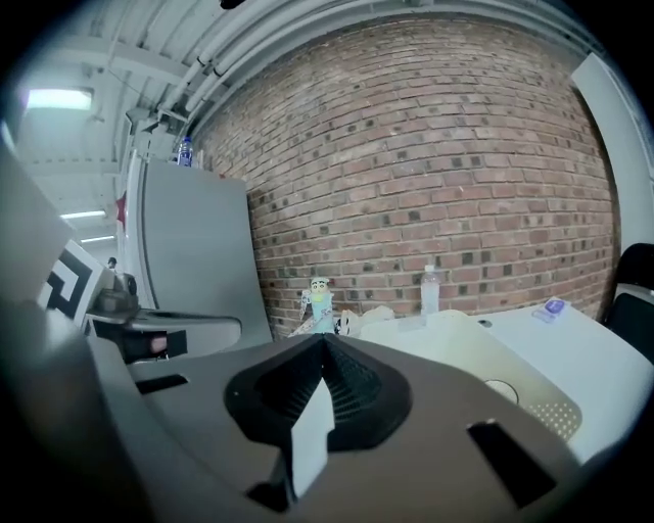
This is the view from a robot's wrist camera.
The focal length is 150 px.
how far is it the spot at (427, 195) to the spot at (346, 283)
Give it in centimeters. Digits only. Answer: 46.6
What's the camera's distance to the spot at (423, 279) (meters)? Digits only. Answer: 0.483
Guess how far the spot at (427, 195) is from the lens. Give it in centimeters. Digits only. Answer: 47.0
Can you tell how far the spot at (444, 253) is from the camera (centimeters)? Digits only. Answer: 47.8
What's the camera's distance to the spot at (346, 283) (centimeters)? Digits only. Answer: 65.3
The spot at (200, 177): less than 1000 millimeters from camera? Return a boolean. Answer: true
